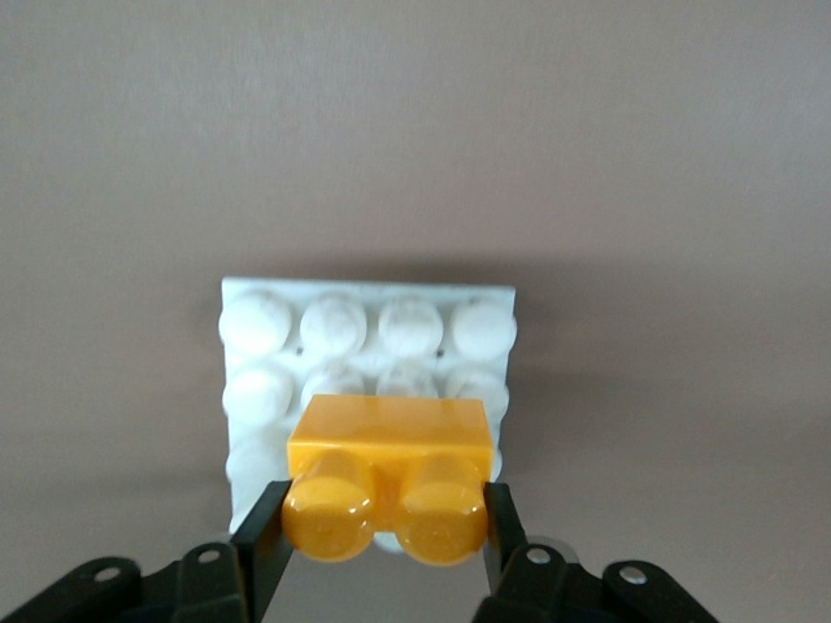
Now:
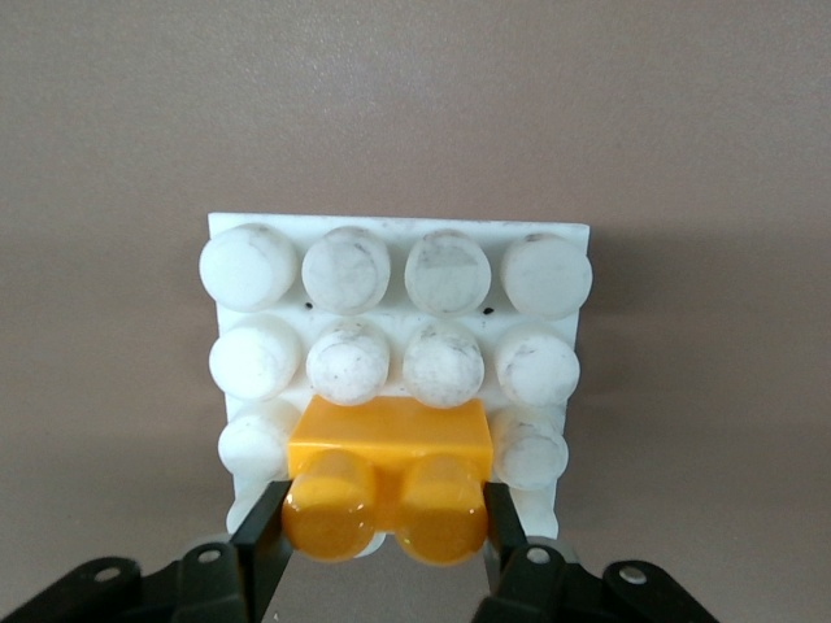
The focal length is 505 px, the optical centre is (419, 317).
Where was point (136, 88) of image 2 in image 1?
[169, 184]
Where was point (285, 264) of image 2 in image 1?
[286, 321]
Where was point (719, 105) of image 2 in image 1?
[604, 207]
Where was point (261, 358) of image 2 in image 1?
[264, 394]
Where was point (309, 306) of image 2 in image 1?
[300, 352]
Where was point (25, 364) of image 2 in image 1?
[55, 401]
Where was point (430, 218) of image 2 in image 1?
[397, 284]
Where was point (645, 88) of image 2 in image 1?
[553, 194]
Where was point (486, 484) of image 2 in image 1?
on the gripper
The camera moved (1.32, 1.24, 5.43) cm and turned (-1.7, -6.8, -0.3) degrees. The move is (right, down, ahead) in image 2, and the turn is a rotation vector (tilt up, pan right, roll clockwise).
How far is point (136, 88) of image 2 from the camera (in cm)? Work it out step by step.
Match in image 1: (169, 184)
Lens distortion: small
Corrected for the turn = (169, 184) rotated by (1.7, 6.8, 0.3) degrees = (239, 174)
Parallax in x = 239 - 136 = 103 px
Pixels from centre = 239 - 419 = -180 px
Depth = (focal length * move right - pixels from centre * move ahead) / parallax = (505 * 1.32 - (-180) * 5.43) / 103 = (666.6 - (-977.4)) / 103 = 1644 / 103 = 16.0 cm
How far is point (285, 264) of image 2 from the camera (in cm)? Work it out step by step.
Match in image 1: (286, 321)
Lens distortion: small
Corrected for the turn = (286, 321) rotated by (1.7, 6.8, 0.3) degrees = (348, 306)
Parallax in x = 348 - 285 = 63 px
Pixels from centre = 348 - 419 = -71 px
Depth = (focal length * move right - pixels from centre * move ahead) / parallax = (505 * 1.32 - (-71) * 5.43) / 63 = (666.6 - (-385.53)) / 63 = 1052.13 / 63 = 16.7 cm
